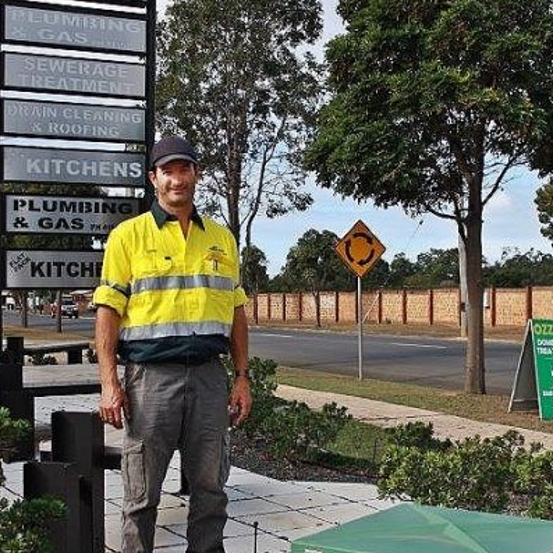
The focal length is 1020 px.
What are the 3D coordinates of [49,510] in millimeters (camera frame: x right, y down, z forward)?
(-808, 833, 3613)

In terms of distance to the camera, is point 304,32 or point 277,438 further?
point 304,32

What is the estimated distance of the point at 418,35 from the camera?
13.3 meters

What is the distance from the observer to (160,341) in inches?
169

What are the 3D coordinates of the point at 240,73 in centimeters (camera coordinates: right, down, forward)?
(-79, -444, 2228)

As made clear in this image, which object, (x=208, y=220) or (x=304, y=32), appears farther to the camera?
(x=304, y=32)

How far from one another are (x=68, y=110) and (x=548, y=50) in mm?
8277

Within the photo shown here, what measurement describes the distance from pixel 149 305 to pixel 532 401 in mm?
9352

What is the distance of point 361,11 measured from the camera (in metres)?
14.0

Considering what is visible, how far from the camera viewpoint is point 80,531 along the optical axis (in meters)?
4.30

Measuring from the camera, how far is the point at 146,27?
270 inches

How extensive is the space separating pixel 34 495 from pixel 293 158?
1974 cm

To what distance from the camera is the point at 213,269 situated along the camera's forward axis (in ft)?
14.4

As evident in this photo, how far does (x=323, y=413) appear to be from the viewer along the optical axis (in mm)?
8225

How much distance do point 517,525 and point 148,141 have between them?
435 centimetres

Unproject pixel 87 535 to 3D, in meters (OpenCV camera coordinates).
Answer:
(-0.84, 1.16, 4.52)

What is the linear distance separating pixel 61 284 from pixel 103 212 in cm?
56

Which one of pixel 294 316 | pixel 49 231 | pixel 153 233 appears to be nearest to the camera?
pixel 153 233

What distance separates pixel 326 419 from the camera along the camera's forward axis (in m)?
8.07

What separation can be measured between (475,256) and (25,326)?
113 ft

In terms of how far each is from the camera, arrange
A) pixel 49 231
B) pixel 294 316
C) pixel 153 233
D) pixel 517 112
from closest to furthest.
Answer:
pixel 153 233 → pixel 49 231 → pixel 517 112 → pixel 294 316

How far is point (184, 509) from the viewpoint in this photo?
6.08m
